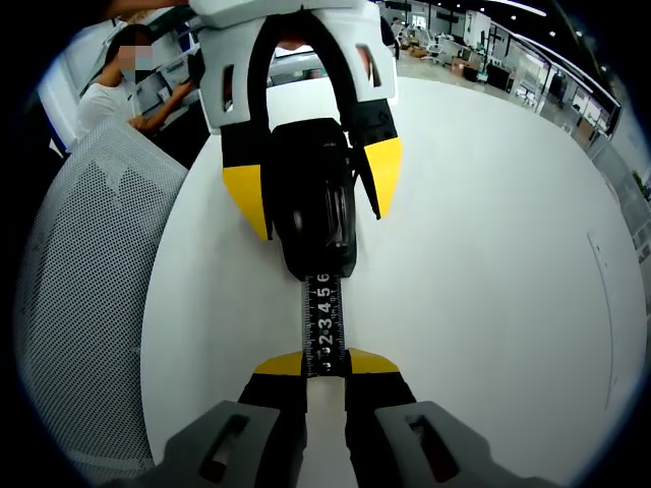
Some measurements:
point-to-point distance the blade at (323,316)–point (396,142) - 4 inches
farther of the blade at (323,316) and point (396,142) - the blade at (323,316)
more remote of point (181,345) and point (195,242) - point (195,242)
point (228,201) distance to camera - 8 inches
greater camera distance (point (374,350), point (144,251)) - point (144,251)
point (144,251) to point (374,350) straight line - 10 inches
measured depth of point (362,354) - 4 inches
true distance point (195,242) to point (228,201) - 2 inches
